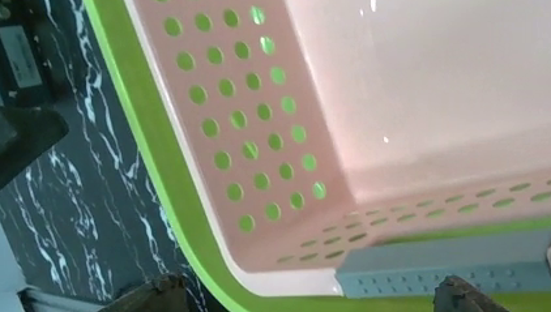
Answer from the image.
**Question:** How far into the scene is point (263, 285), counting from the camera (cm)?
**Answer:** 23.3cm

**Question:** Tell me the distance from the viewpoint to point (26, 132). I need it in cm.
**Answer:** 31.0cm

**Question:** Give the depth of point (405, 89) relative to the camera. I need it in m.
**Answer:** 0.256m

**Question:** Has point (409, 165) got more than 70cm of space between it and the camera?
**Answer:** no

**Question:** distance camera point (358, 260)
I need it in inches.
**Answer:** 7.8in

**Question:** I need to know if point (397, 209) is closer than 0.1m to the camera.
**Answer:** no

